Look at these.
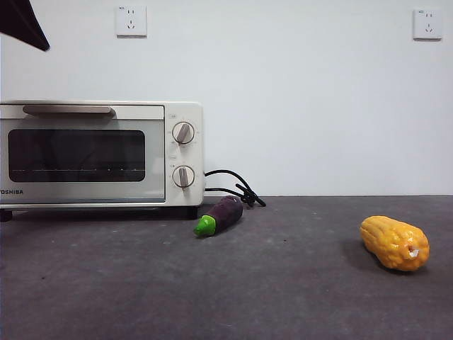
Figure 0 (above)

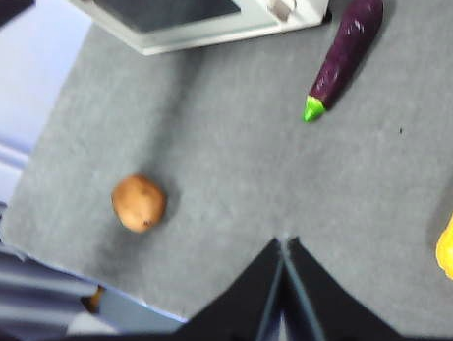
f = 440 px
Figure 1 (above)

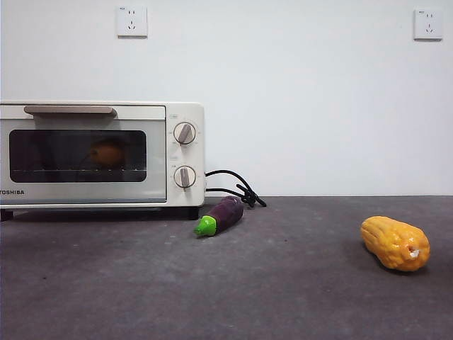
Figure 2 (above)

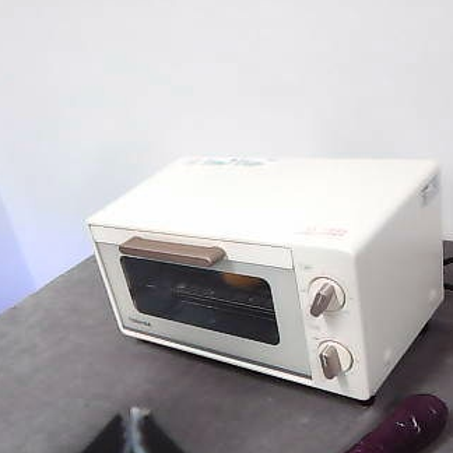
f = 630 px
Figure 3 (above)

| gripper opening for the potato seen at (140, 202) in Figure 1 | 0.082 meters |
